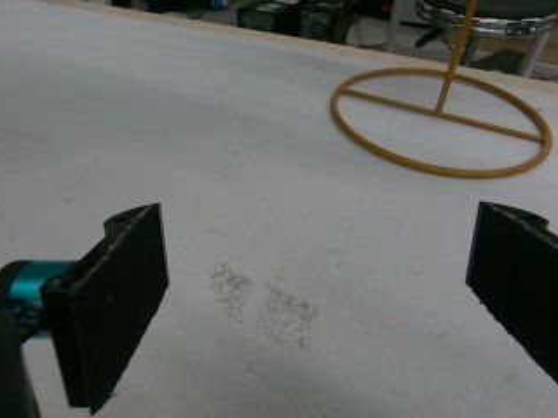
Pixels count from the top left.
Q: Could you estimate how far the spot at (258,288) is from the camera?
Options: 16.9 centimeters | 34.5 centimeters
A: 16.9 centimeters
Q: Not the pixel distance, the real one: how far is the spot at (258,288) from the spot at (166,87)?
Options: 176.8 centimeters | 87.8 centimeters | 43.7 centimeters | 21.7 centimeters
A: 21.7 centimeters
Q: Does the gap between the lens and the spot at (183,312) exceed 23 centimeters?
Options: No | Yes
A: No
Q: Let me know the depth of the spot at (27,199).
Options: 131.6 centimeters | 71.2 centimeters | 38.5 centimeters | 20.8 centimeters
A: 20.8 centimeters
